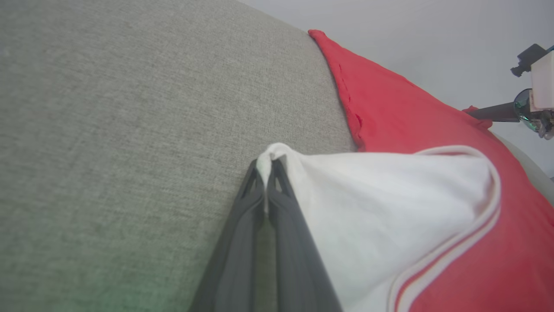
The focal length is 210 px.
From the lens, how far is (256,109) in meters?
0.144

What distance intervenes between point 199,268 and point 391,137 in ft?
0.574

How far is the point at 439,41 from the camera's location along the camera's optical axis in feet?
1.535

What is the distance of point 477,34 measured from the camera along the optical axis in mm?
451

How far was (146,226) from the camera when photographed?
0.269 feet

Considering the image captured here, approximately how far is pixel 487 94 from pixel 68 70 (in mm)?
849

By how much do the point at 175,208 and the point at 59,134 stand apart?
6.0cm

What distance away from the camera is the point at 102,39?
0.419ft

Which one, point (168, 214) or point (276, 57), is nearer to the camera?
point (168, 214)

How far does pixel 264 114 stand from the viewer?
144mm

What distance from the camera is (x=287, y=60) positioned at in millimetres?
207

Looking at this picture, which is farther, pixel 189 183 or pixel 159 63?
pixel 159 63

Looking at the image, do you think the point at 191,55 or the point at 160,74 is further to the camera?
the point at 191,55

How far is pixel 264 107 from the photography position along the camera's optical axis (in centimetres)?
14.8

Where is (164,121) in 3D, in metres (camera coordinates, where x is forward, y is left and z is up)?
(0.111, 0.059, 0.015)

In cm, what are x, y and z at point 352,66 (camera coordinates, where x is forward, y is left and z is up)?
(26.3, -9.6, 10.4)

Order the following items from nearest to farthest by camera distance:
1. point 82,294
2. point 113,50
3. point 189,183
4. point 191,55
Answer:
point 82,294, point 189,183, point 113,50, point 191,55

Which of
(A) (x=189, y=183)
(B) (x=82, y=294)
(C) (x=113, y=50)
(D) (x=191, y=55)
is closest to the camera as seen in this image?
(B) (x=82, y=294)

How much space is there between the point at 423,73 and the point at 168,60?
612 millimetres

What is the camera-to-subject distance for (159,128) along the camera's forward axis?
4.21 inches

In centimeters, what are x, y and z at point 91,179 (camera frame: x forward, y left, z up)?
(8.3, 7.5, -1.2)

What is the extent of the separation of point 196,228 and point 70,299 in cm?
4.4

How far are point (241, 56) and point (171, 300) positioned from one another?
169mm
